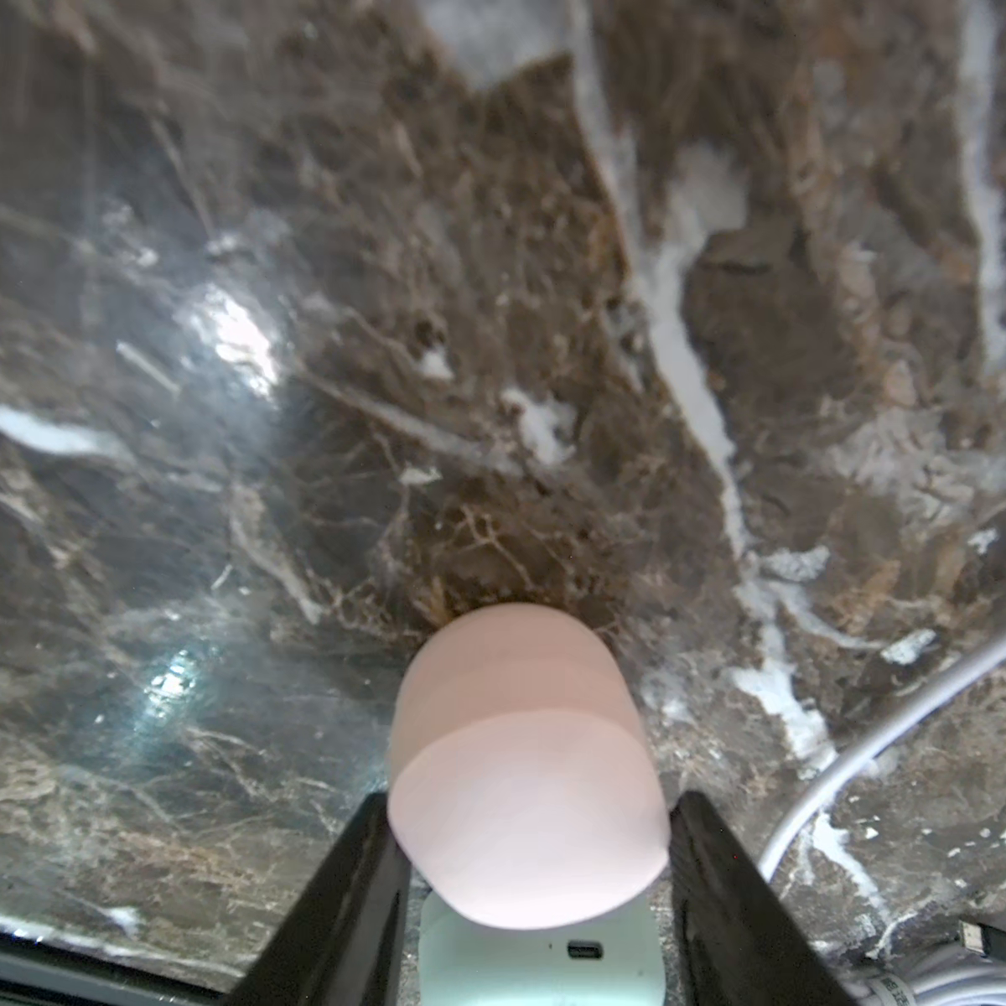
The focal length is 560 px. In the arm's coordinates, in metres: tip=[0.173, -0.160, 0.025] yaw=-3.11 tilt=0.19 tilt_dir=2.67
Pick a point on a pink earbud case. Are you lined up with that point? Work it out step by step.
Pink earbud case: pixel (521, 768)
Spot straight below the gripper: (531, 820)
Gap right in the picture: about -0.002 m
Gap up in the picture: about 0.023 m
Picture right, in the arm's axes = (cos(yaw), sin(yaw)) = (cos(-3.11), sin(-3.11)) = (-1.000, -0.032)
Picture up, in the arm's axes = (-sin(yaw), cos(yaw)) = (0.032, -1.000)
Move = gap right * picture right + gap up * picture up = -0.002 * (-1.000, -0.032) + 0.023 * (0.032, -1.000) = (0.003, -0.023) m
New position = tip + move = (0.173, -0.160) + (0.003, -0.023) = (0.176, -0.183) m
Distance to move = sqrt(0.003^2 + (-0.023)^2) = 0.023 m
Lined up (within 0.02 m)? 0.023 >= 0.02, so no
